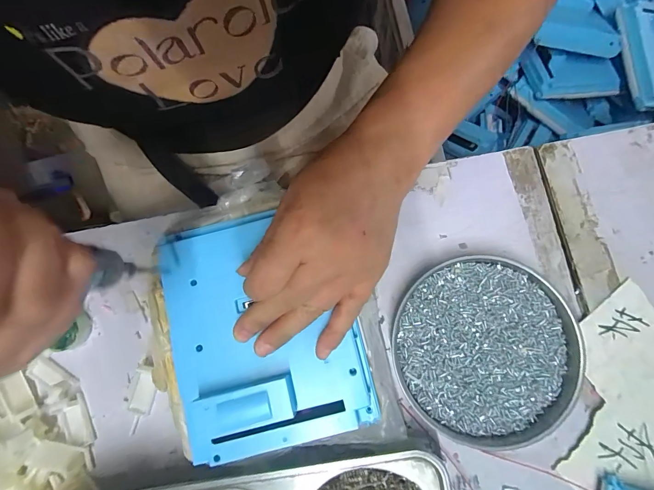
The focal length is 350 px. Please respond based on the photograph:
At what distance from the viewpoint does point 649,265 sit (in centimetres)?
28.3

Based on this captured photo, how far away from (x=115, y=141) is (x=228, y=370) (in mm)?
278

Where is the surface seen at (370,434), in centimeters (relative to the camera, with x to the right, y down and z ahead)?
(3.0, 13.3, 24.3)

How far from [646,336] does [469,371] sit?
14.0 cm

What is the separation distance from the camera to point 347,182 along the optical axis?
0.641ft

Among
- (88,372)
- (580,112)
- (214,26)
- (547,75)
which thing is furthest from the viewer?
(580,112)

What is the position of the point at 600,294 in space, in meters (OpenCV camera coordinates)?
(0.219, 0.039, 0.277)

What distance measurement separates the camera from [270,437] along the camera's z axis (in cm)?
22.2

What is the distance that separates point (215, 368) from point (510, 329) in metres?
0.224

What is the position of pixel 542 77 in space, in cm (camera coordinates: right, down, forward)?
(35.2, -27.3, 56.6)

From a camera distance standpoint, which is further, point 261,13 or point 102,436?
point 102,436

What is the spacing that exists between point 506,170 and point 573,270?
0.100 m

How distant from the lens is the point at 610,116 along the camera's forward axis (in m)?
0.609

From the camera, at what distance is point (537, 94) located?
582 mm

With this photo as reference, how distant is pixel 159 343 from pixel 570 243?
0.334 m

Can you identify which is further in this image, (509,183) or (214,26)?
(509,183)

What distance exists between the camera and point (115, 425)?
0.283 metres

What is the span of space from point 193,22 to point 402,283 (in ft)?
0.747

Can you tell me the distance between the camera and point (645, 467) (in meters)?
0.254

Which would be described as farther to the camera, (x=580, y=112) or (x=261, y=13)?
(x=580, y=112)

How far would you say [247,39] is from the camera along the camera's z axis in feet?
0.666

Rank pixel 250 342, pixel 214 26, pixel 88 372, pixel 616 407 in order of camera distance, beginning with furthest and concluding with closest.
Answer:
pixel 88 372
pixel 616 407
pixel 250 342
pixel 214 26

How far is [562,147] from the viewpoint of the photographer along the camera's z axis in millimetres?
300
